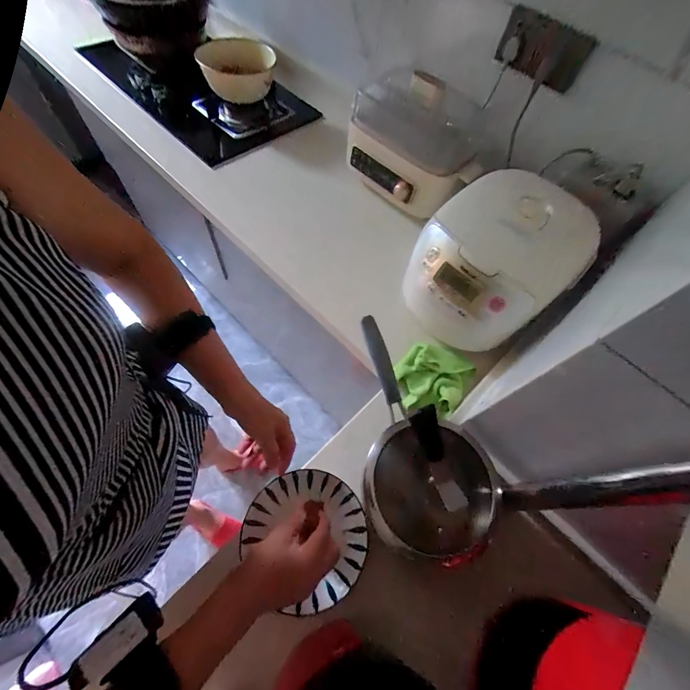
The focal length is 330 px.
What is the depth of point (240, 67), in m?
0.898
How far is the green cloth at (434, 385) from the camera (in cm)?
62.7
